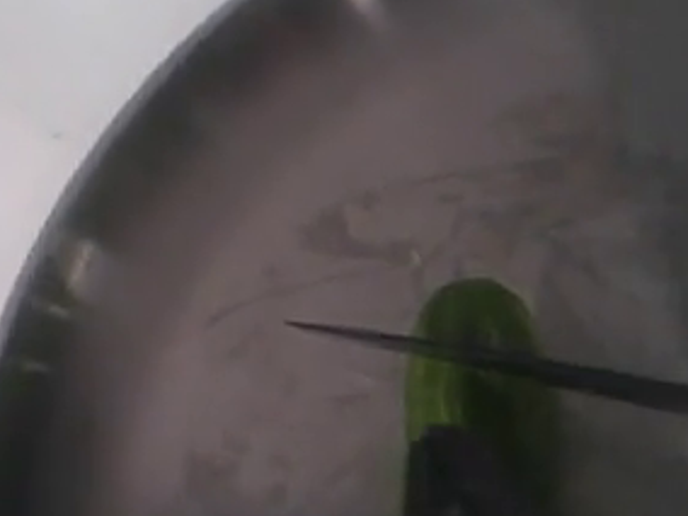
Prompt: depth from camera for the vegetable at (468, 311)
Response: 21 cm.

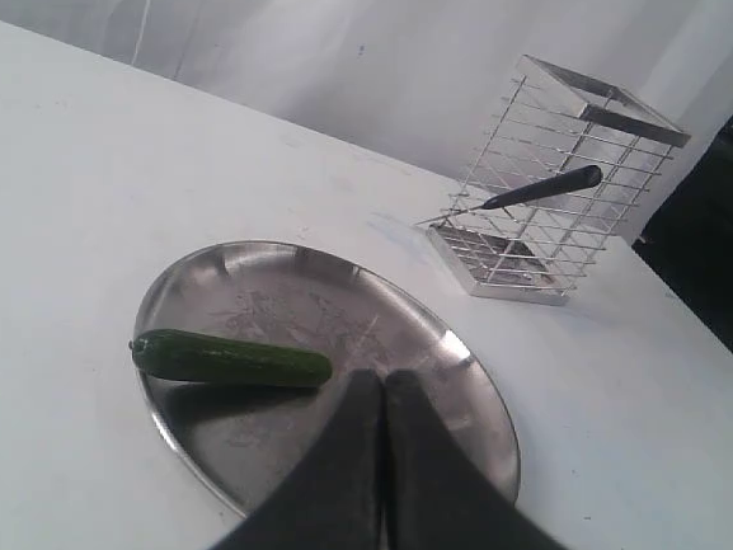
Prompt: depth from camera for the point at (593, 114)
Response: 52 cm.

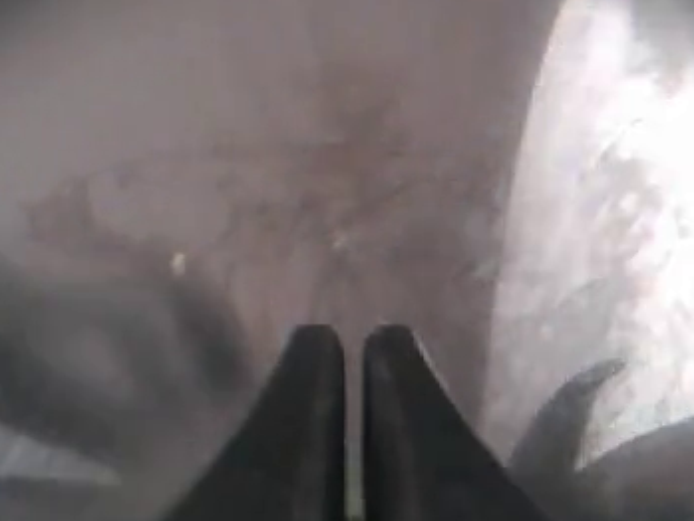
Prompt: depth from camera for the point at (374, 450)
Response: 10 cm.

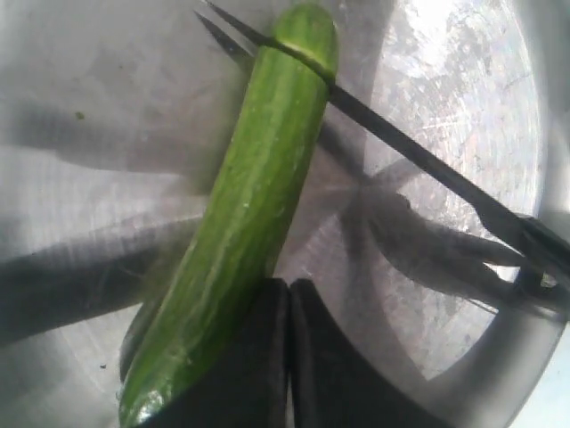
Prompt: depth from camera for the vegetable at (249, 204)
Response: 11 cm.

